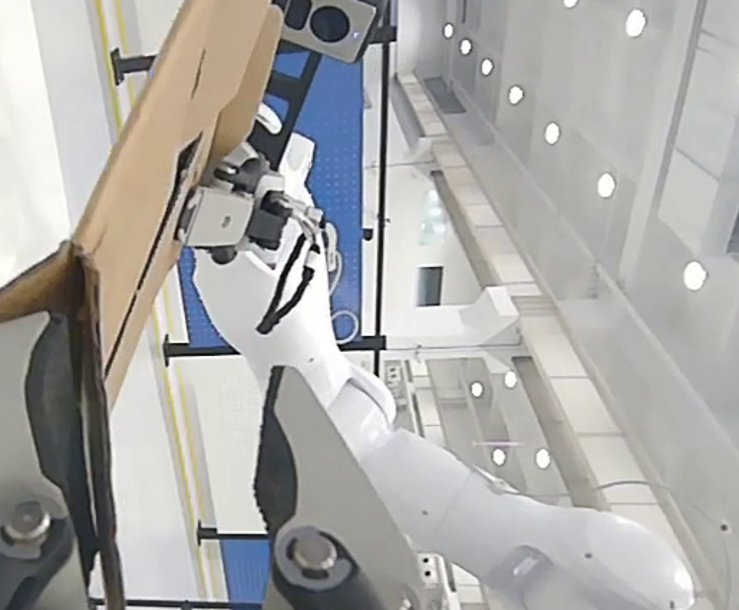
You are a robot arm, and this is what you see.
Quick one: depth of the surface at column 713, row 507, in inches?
around 190.0 in
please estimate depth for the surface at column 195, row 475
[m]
around 3.897 m
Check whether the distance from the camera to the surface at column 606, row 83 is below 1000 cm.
yes
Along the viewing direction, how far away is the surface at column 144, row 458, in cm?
around 299.1 cm
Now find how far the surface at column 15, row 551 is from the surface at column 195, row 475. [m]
around 4.058 m
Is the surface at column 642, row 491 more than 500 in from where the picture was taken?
no
